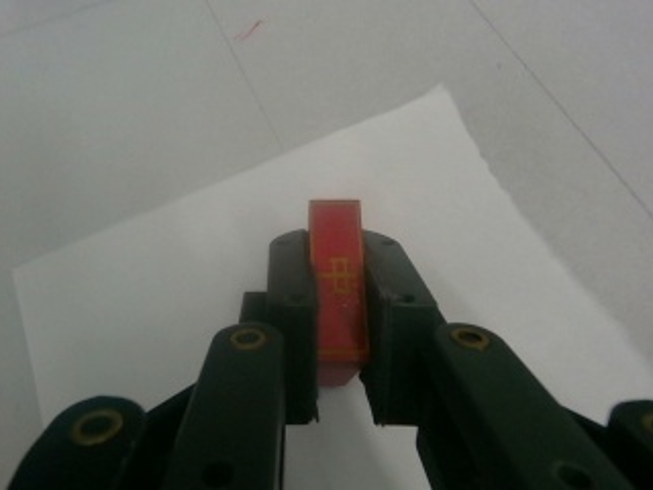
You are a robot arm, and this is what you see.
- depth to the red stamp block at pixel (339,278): 9.2 centimeters
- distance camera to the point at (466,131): 15.0 centimeters
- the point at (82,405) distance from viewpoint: 5.8 centimeters
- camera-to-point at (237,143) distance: 14.6 centimeters
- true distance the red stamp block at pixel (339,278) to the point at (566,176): 9.3 centimeters
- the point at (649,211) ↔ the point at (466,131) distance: 5.9 centimeters
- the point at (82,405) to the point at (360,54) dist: 14.5 centimeters
